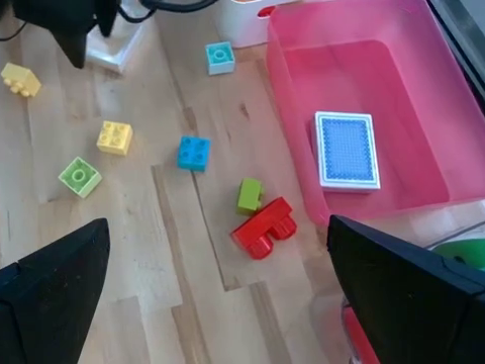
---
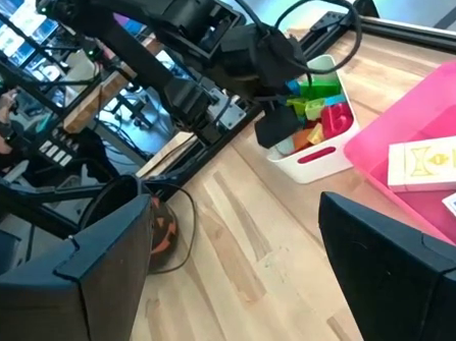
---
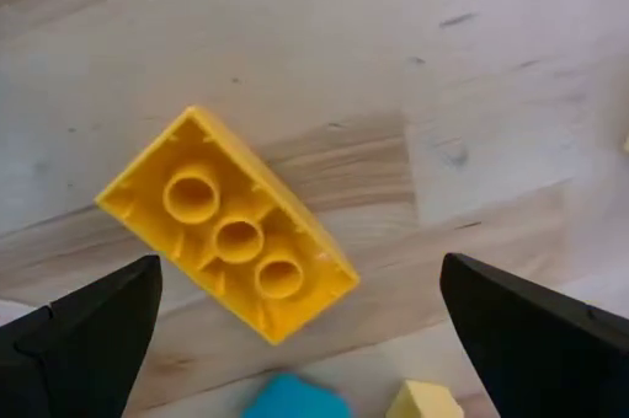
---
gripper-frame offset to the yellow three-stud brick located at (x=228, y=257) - 0.020 meters to the left / 0.007 meters up / 0.005 meters back.
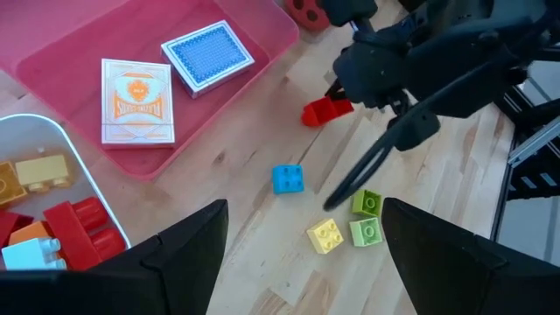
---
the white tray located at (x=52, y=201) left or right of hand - Left.
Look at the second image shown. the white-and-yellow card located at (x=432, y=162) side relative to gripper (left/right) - Right.
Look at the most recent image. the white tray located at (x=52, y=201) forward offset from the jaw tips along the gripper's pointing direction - 0.127 meters.
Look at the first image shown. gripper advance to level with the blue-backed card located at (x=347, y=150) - 0.258 meters.
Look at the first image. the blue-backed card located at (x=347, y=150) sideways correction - 0.157 meters to the right.
